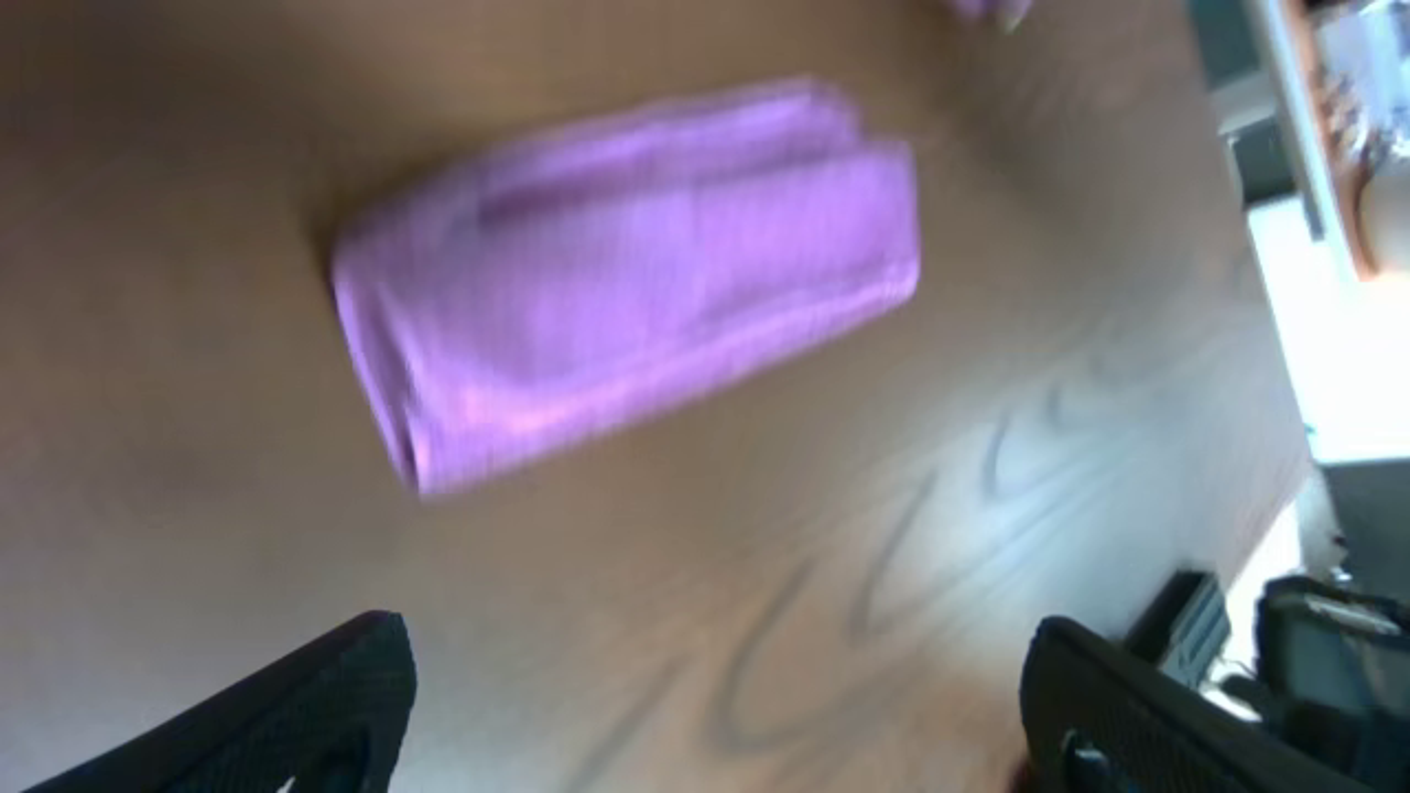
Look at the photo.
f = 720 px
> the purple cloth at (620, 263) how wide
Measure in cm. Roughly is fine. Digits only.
13
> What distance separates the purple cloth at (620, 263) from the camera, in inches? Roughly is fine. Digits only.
12
